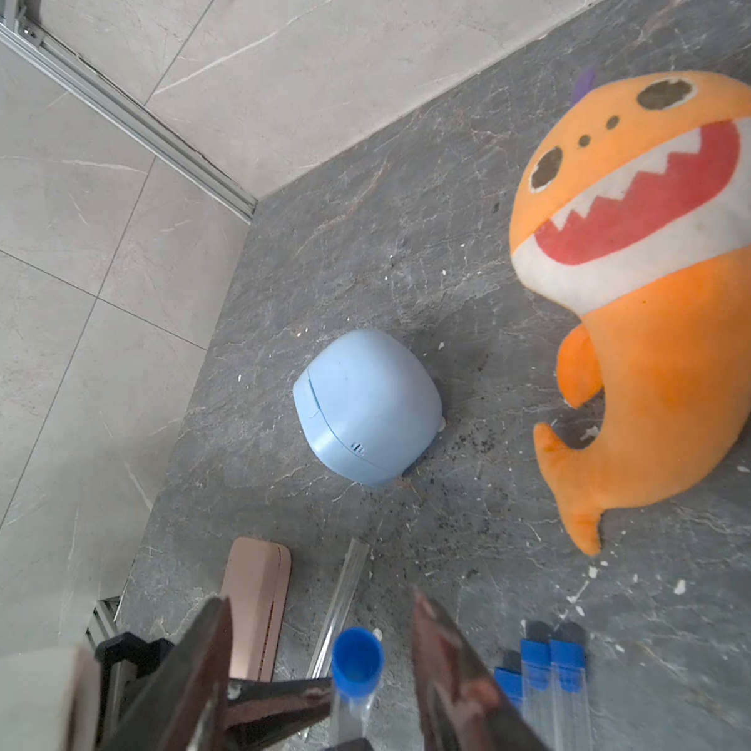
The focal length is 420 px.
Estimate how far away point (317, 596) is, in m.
0.365
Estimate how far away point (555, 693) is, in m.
0.222
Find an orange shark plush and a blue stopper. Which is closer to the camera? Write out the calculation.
Orange shark plush: at (658, 170), depth ≈ 18.8 cm
Blue stopper: at (358, 655), depth ≈ 12.6 cm
Compare the depths: 12.6 < 18.8
Answer: blue stopper
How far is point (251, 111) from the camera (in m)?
0.635
